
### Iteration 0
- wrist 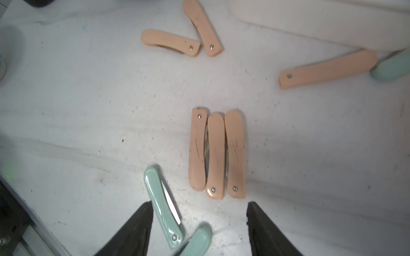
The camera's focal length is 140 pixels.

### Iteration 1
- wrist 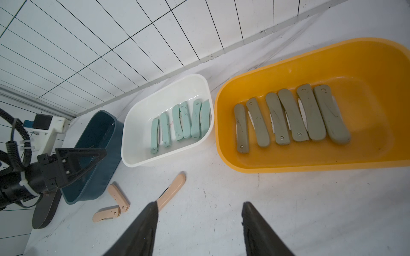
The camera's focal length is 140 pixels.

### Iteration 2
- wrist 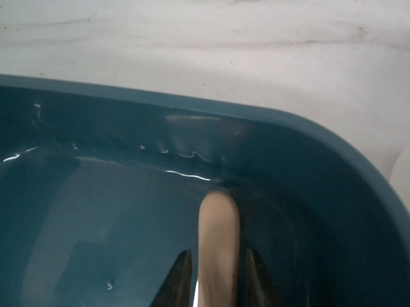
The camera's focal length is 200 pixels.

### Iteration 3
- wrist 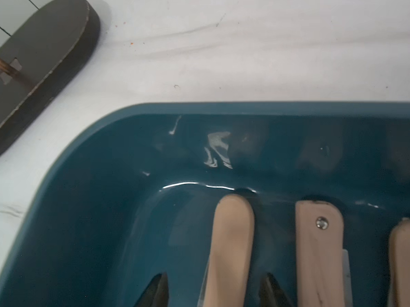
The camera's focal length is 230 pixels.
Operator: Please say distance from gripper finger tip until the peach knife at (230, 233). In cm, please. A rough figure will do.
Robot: 3cm.
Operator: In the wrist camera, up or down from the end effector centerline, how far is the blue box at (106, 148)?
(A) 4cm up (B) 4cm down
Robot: A
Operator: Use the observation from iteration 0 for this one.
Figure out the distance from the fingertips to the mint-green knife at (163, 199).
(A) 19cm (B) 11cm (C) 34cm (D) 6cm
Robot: B
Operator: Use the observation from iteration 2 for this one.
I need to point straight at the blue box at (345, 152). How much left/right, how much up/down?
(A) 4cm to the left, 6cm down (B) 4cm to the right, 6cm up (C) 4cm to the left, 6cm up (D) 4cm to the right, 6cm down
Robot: B
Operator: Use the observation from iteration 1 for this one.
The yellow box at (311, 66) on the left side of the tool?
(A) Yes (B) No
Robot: B
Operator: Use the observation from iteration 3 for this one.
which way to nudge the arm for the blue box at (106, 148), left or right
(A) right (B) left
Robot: B
